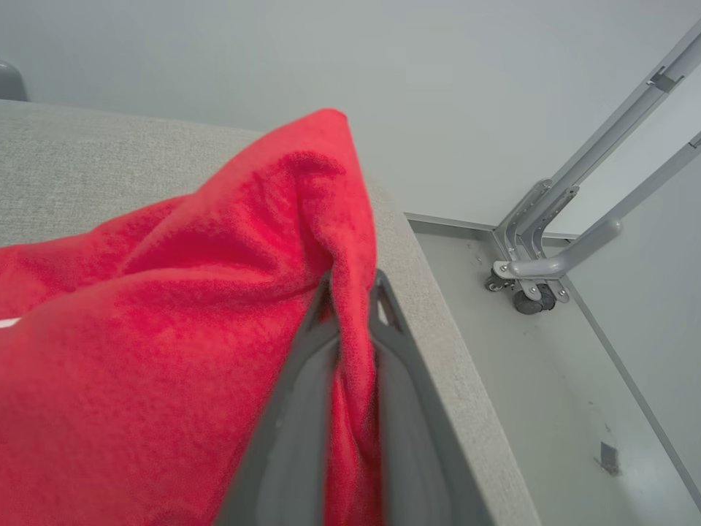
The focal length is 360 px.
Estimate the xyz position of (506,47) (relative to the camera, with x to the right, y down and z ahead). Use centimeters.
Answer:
(24.2, -33.6, 54.1)

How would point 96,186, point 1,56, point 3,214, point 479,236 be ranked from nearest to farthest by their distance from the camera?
point 3,214 → point 96,186 → point 1,56 → point 479,236

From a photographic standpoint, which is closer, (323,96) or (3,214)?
(3,214)

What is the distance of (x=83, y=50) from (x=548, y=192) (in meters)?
0.878

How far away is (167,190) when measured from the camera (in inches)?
9.15

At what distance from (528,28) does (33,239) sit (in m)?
0.648

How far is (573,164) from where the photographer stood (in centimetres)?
75.8

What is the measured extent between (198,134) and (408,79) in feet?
1.293

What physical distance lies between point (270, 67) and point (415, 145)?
289mm

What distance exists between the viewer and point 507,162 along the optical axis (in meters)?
0.742

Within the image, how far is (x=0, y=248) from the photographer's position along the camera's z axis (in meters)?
0.168

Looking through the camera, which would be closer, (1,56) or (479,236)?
(1,56)

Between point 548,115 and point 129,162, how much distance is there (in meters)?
0.704

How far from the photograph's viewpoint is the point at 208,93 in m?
0.530

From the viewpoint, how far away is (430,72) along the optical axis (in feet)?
1.823

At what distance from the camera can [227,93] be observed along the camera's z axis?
53.5 centimetres

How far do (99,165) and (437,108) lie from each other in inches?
20.95

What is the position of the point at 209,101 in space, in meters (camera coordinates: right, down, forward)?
(-0.214, -0.244, 0.540)

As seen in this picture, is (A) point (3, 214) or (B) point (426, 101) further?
(B) point (426, 101)

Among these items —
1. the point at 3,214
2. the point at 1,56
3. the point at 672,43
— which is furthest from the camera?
the point at 672,43

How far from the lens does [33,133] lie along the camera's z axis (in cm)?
22.6

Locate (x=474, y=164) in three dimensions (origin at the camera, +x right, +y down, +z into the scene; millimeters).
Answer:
(255, -203, 730)

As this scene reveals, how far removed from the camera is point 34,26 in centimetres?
41.8
